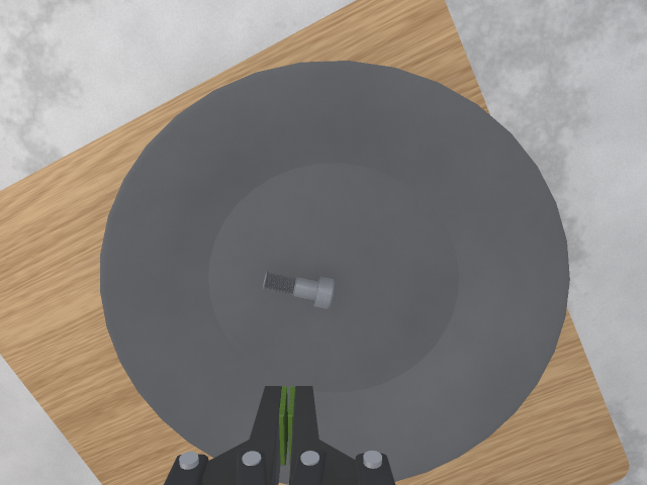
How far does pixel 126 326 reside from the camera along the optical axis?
29.5 cm

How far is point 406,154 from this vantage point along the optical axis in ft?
0.902

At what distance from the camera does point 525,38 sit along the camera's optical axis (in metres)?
0.267

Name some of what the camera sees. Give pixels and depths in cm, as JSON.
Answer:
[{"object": "plate", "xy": [360, 216], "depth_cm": 29.1}, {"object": "bolt", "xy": [303, 288], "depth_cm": 29.2}]

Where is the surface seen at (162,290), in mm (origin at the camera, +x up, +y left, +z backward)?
(-24, 82, -298)

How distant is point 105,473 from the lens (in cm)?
35.5

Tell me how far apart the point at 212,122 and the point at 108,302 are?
0.104 metres

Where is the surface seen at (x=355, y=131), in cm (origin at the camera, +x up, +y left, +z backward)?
(5.1, -1.5, -27.1)

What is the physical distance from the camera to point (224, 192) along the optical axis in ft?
0.936

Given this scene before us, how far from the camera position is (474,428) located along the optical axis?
31.1 cm

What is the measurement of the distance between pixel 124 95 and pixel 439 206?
16.1cm

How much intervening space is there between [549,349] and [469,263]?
2.27 inches

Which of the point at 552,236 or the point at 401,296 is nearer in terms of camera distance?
the point at 552,236

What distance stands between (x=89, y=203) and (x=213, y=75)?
0.300 feet

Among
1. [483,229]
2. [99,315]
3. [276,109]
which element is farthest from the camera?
[99,315]

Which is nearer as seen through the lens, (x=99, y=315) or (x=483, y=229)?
(x=483, y=229)

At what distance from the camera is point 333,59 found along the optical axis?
27.0 cm

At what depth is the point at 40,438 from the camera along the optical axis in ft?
1.145
